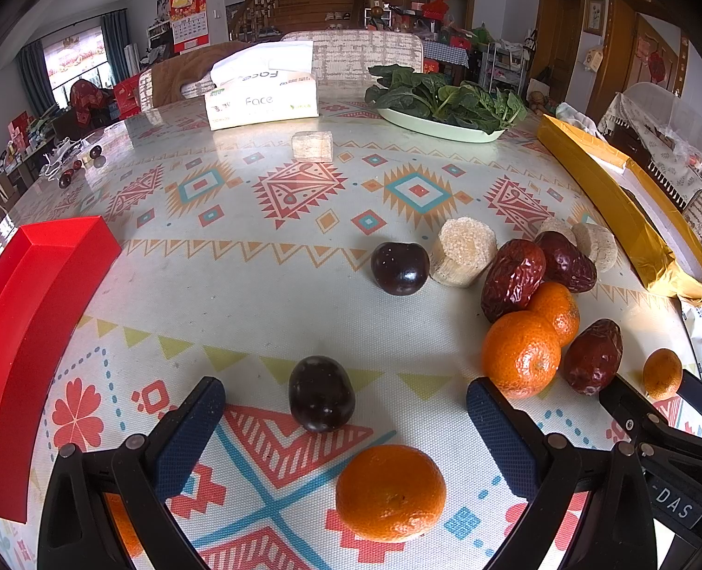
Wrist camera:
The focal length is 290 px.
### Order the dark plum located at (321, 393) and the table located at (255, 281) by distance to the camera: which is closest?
dark plum

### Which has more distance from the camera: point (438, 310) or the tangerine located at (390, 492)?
point (438, 310)

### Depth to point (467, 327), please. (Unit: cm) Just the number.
13.3

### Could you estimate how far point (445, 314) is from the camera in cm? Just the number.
13.8

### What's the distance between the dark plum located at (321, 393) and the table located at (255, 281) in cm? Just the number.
8.2

